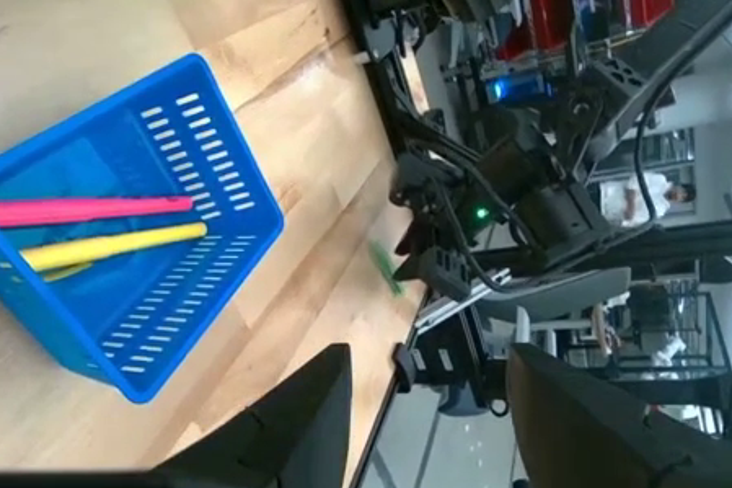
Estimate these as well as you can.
What forward advance puts the fingertips level with the yellow marker at (49, 257) in inches?

Approx. 5.4 in

What forward advance puts the fingertips level with the pink marker at (46, 211) in inches?

Approx. 5.5 in

To center the pink marker at (46, 211) on the gripper's axis, what sideways and vertical motion is required in inches?

6.6 in to the left; 0.1 in up

is the gripper right of the yellow marker at (49, 257)

Yes

